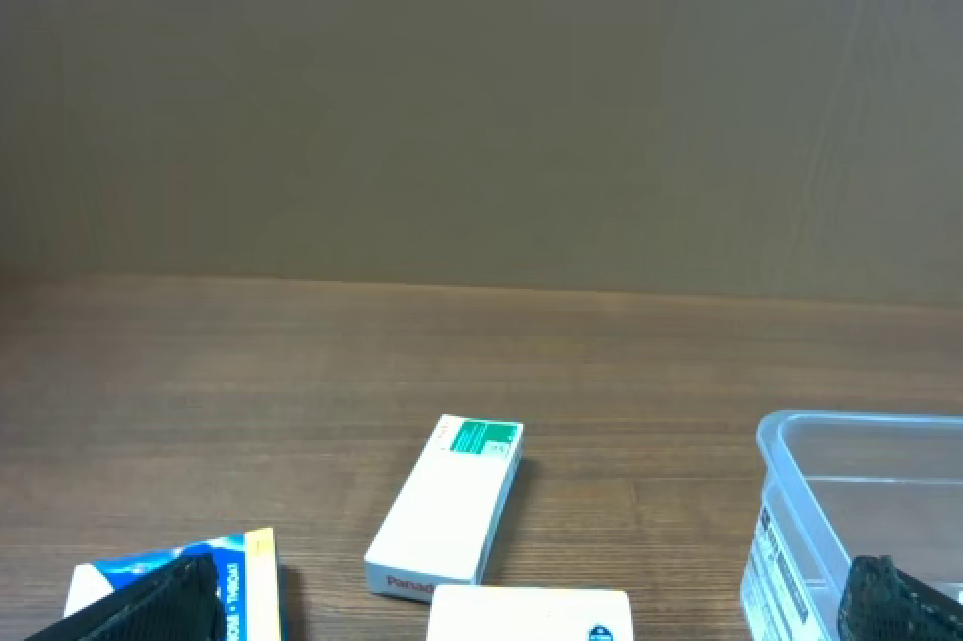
Along the tool axis, the white box at x=434, y=540 sits beyond the tool tip by 162 mm.
I need to move sideways to line up with the white box at x=434, y=540, and the move is 46 mm to the left.
